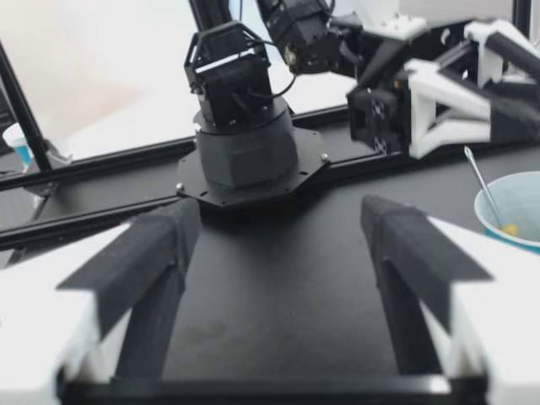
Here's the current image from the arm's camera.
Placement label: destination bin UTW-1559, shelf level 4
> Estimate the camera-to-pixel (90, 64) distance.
That's 0.801 m.
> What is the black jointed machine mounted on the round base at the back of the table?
A robot arm
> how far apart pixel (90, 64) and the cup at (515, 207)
Close to 0.630 m.
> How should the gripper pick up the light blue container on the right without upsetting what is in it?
Grip it gently by the side and keep it upright, taking care not to knock the utensil sticking out of it.
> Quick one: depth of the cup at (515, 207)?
It's roughly 0.433 m from the lens.
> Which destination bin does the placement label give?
The label gives destination bin UTW-1559.
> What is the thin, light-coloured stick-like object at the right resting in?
A light blue cup or bowl
